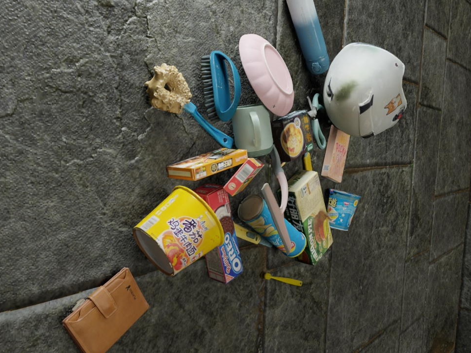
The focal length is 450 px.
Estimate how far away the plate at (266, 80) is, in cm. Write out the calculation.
Opposite edges: (246, 34), (287, 113)
True size ≈ 19.4 cm
Size in the image = √((287 − 246)² + (113 − 34)²) = 89 px
Distance from the camera = focal length × true size ÷ size in the image = 450 × 19.4 ÷ 89 = 98.1 cm
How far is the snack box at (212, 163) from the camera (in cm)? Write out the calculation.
Opposite edges: (168, 176), (246, 151)
True size ≈ 16.1 cm
Size in the image = √((246 − 168)² + (176 − 151)²) = 82 px
Distance from the camera = focal length × true size ÷ size in the image = 450 × 16.1 ÷ 82 = 88.4 cm
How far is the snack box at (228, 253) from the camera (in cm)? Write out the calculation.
Opposite edges: (208, 183), (228, 282)
True size ≈ 21.2 cm
Size in the image = √((228 − 208)² + (282 − 183)²) = 101 px
Distance from the camera = focal length × true size ÷ size in the image = 450 × 21.2 ÷ 101 = 94.5 cm
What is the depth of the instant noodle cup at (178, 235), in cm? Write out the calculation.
Opposite edges: (151, 261), (209, 205)
True size ≈ 14.4 cm
Size in the image = √((209 − 151)² + (261 − 205)²) = 81 px
Distance from the camera = focal length × true size ÷ size in the image = 450 × 14.4 ÷ 81 = 80.0 cm
